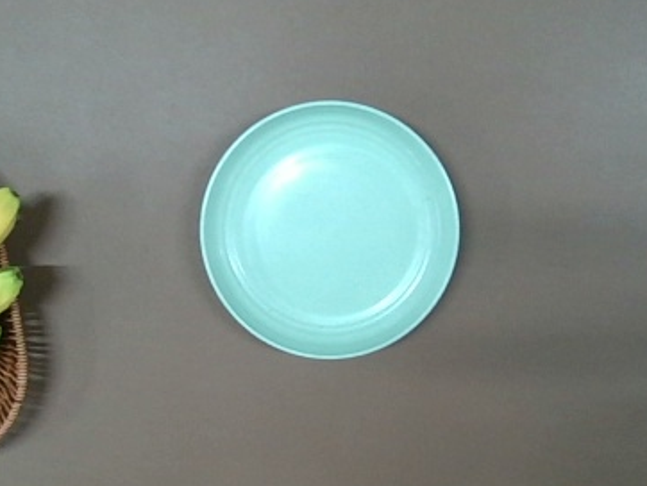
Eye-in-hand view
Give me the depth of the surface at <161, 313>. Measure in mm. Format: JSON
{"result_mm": 575}
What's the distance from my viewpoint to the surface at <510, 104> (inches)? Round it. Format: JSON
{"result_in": 22}
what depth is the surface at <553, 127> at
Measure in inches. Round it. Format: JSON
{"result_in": 22}
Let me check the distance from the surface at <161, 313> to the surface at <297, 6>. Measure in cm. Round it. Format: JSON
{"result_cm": 27}
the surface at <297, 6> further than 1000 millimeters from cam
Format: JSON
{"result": false}
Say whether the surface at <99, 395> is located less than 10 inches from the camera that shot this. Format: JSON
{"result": false}
